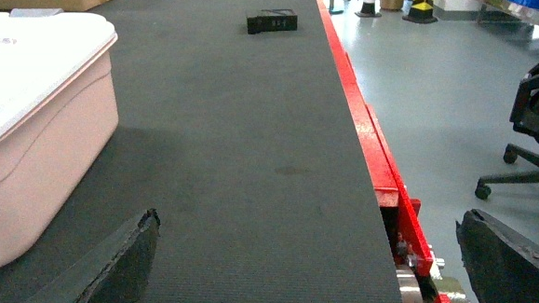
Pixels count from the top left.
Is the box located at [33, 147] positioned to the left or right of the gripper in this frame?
left
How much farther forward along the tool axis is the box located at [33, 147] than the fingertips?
8.0 in
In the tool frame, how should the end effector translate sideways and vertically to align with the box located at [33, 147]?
left: 9.0 in and down: 4.2 in
